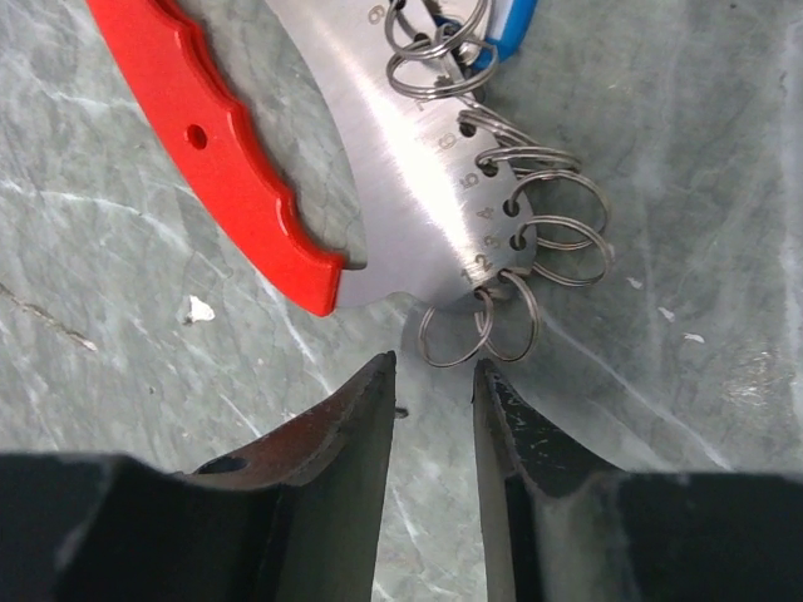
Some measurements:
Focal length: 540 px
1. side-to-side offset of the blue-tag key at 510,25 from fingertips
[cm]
right: 1.7
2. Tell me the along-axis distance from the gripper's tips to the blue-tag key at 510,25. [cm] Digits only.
3.6
